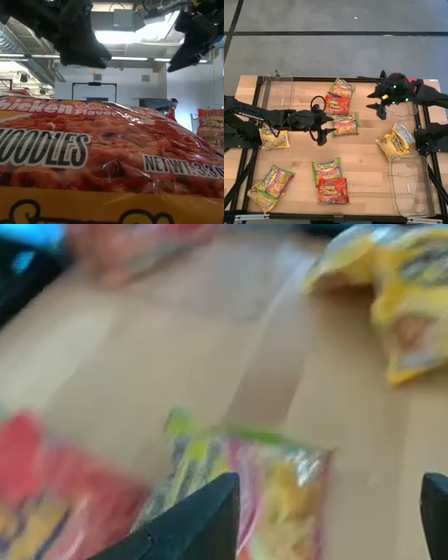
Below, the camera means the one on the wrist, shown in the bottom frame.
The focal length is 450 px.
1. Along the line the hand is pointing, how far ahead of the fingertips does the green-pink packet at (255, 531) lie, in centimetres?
10.7cm more.
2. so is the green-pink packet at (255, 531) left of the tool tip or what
yep
